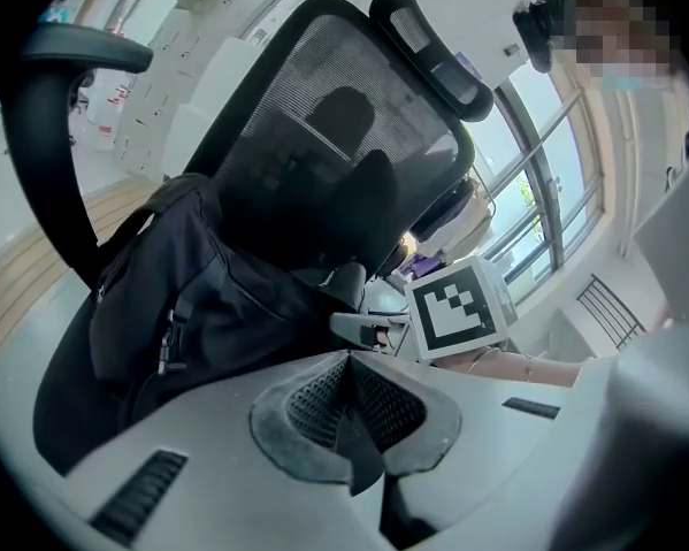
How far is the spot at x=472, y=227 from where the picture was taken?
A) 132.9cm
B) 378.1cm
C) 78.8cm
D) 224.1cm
A
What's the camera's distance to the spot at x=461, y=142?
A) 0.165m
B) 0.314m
B
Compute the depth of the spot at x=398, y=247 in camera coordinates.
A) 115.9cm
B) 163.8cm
B
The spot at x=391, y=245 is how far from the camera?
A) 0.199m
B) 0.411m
B
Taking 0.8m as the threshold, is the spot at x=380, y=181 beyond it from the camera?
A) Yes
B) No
B
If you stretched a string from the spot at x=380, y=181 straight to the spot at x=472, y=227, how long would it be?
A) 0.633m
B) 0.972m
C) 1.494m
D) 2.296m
C
